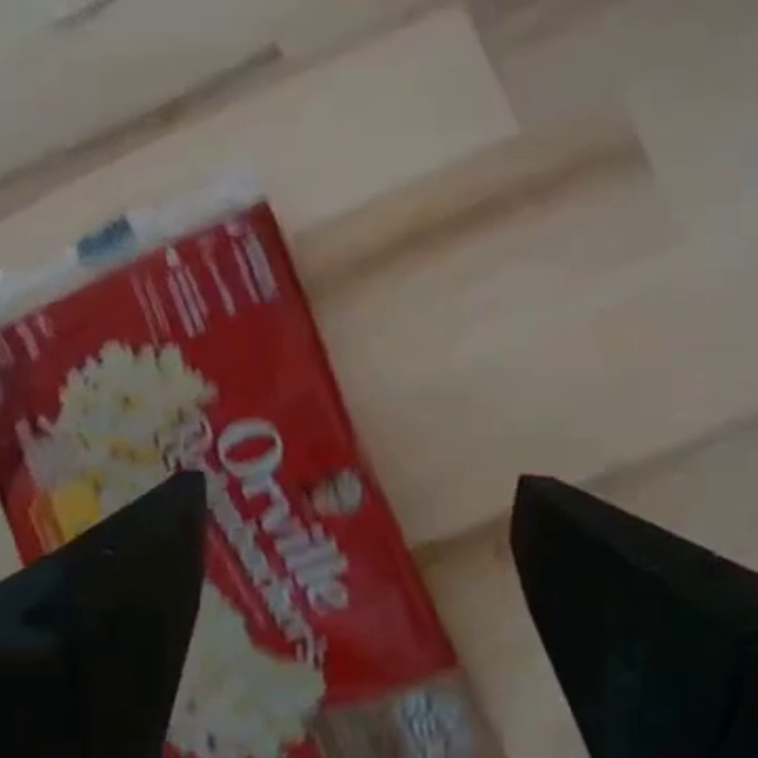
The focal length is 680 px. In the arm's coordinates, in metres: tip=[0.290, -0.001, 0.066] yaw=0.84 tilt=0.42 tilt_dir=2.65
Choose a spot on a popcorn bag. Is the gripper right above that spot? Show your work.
Popcorn bag: at (154, 377)
Going straight down, the gripper lands at: (374, 474)
Gap right in the picture ≈ -0.059 m
Gap up in the picture ≈ 0.026 m
Picture right, in the arm's axes = (cos(yaw), sin(yaw)) = (cos(0.84), sin(0.84)) = (0.667, 0.745)
Picture up, in the arm's axes = (-sin(yaw), cos(yaw)) = (-0.745, 0.667)
Move = gap right × picture right + gap up × picture up = -0.059 × (0.667, 0.745) + 0.026 × (-0.745, 0.667) = (-0.059, -0.027) m
Target = tip + move = (0.290, -0.001) + (-0.059, -0.027) = (0.231, -0.028) m
Length of the move = √((-0.059)² + (-0.027)²) = 0.065 m
Lined up (within 0.02 m)? 0.065 ≥ 0.02, so no
